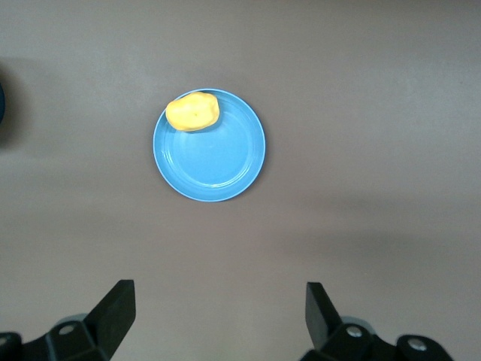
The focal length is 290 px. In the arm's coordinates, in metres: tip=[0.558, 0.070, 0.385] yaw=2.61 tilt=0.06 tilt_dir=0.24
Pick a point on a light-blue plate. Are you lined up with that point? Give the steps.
Light-blue plate: pixel (211, 163)
Where the gripper would land: (243, 182)
Gap right in the image ≈ -0.059 m
Gap up in the image ≈ 0.034 m
Image right, in the arm's axes = (cos(yaw), sin(yaw)) = (cos(2.61), sin(2.61)) = (-0.862, 0.507)
Image up, in the arm's axes = (-sin(yaw), cos(yaw)) = (-0.507, -0.862)
Move = gap right · image right + gap up · image up = -0.059 · (-0.862, 0.507) + 0.034 · (-0.507, -0.862) = (0.034, -0.059) m
New position = tip + move = (0.558, 0.070) + (0.034, -0.059) = (0.592, 0.011) m
Length of the move = √(0.034² + (-0.059)²) = 0.068 m
Lined up (within 0.02 m)? 0.068 ≥ 0.02, so no
